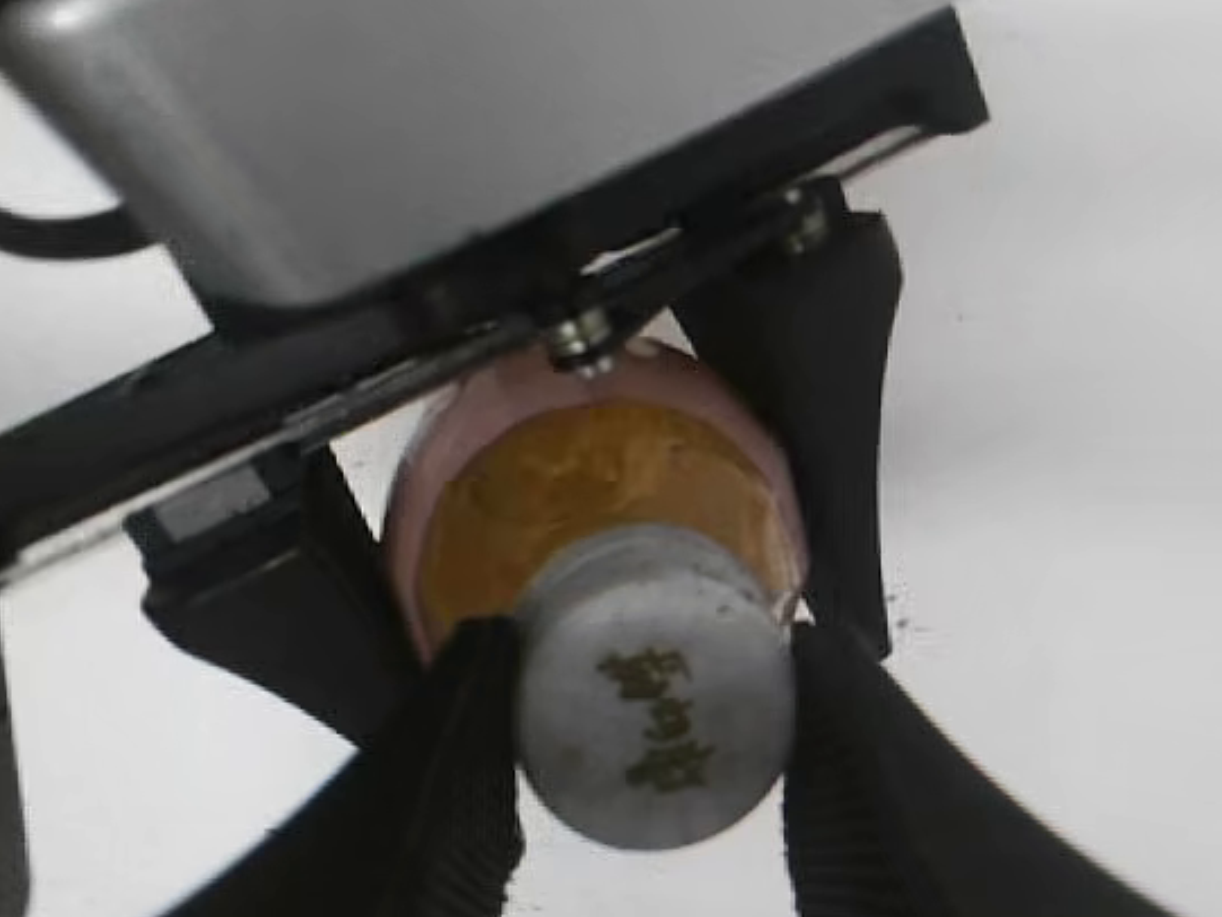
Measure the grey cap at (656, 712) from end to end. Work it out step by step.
True size ≈ 3.2 cm
Endpoints: (656, 525), (656, 848)
Apparent size = 848 − 525 = 323 px
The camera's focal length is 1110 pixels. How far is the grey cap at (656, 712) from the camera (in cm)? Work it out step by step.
Distance = focal length × true size ÷ apparent size = 1110 × 3.2 ÷ 323 = 11.0 cm
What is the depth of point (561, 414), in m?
0.133
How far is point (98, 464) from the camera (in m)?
0.124
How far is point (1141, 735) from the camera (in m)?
0.360
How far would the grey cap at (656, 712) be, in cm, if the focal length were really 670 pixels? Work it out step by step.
Distance = focal length × true size ÷ apparent size = 670 × 3.2 ÷ 323 = 6.6 cm
